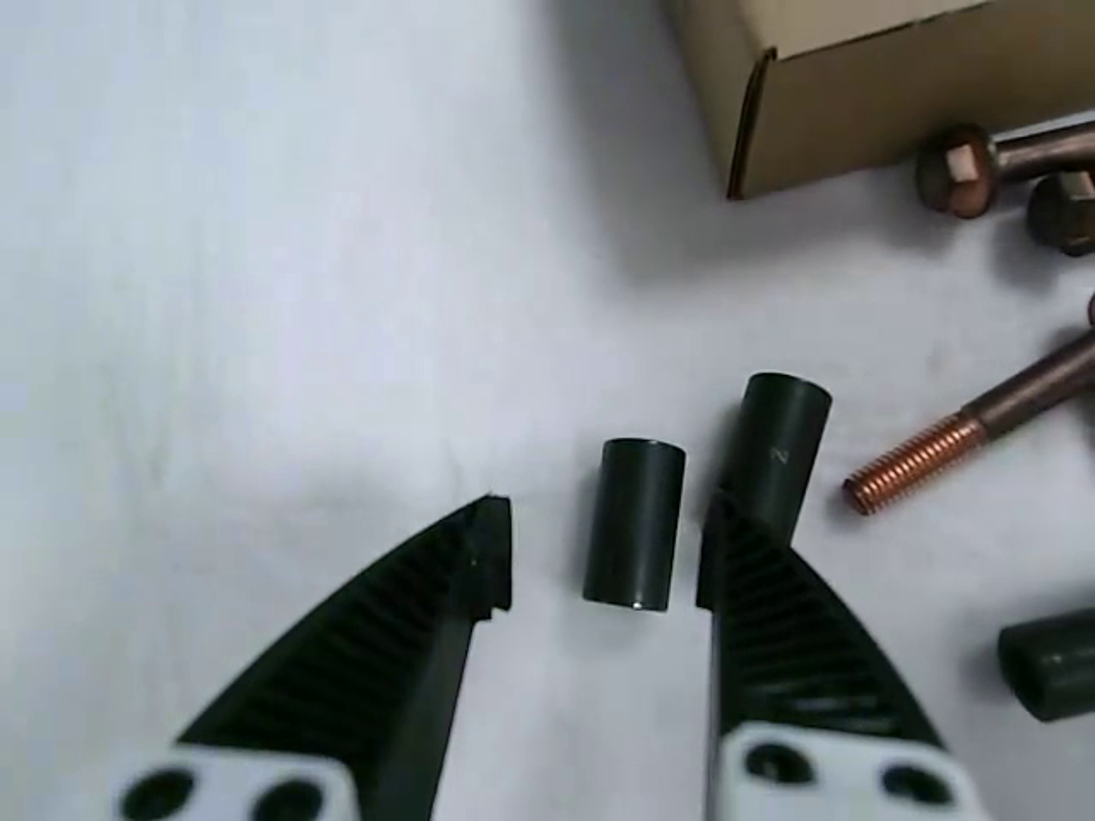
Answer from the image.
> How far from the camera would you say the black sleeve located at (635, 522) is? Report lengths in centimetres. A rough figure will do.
15 cm
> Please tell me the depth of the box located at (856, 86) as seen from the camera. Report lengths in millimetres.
151 mm
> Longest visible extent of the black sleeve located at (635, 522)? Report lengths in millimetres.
33 mm
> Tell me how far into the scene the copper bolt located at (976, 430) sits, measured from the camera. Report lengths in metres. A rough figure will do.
0.16 m
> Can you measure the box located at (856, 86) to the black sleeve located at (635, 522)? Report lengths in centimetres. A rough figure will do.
9 cm
